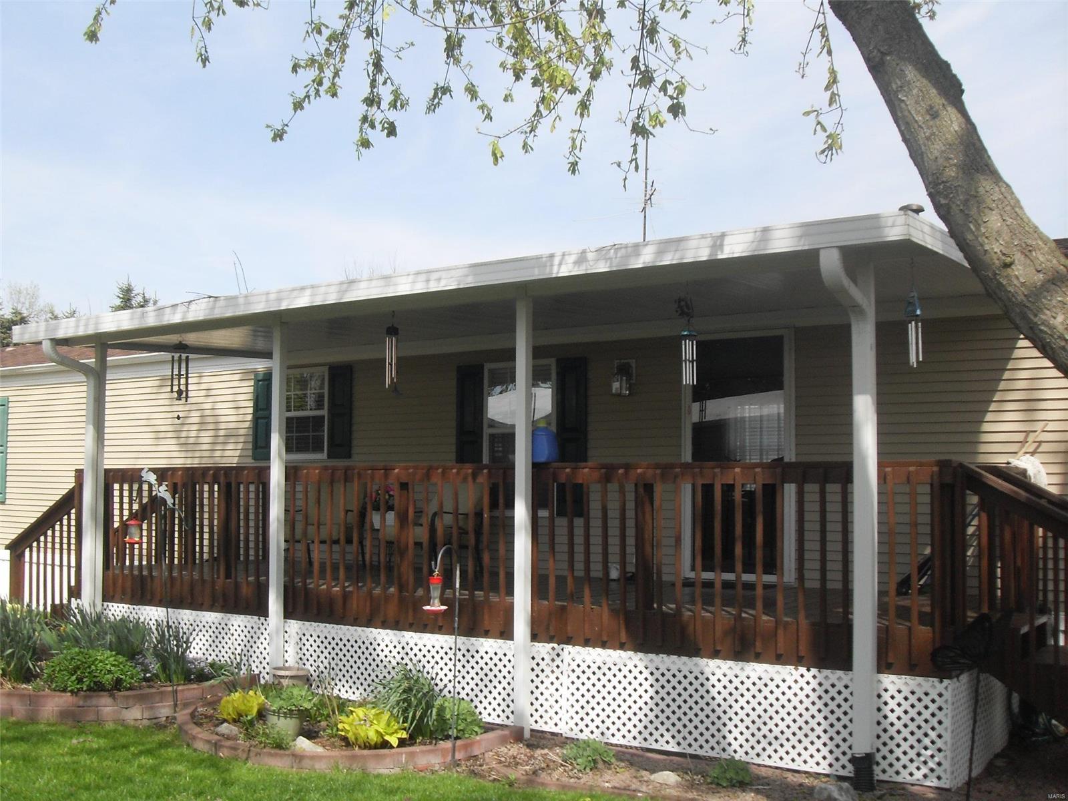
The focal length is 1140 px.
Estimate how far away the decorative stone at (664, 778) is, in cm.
642.0
